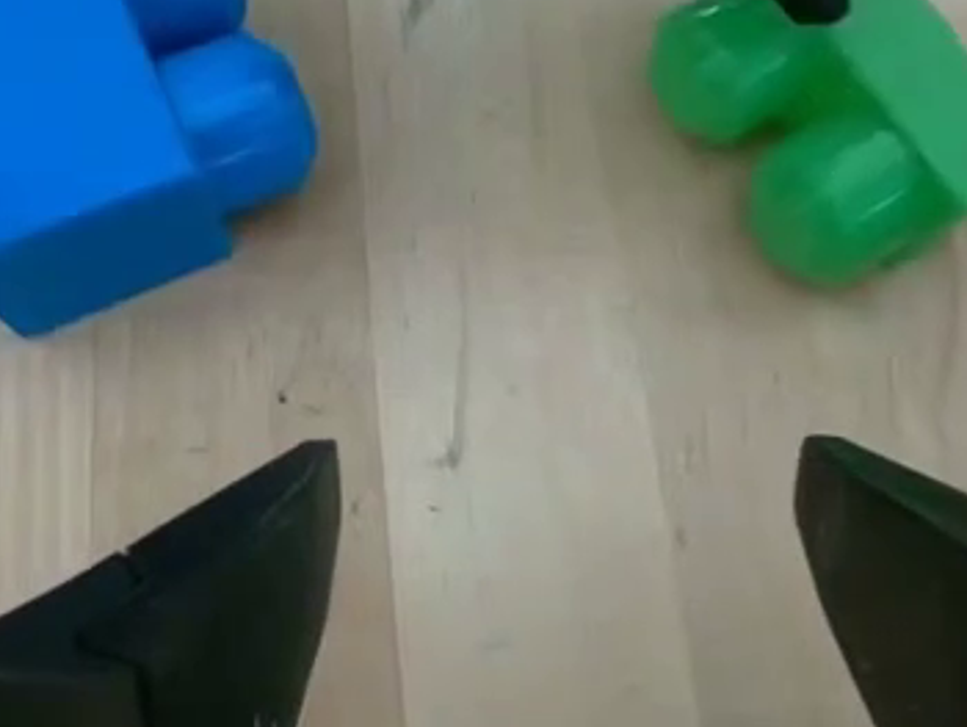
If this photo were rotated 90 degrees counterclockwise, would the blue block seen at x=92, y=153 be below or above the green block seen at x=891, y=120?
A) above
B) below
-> B) below
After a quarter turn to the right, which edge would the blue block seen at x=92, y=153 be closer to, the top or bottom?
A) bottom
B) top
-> B) top
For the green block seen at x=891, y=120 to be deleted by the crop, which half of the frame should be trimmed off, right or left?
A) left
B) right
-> B) right
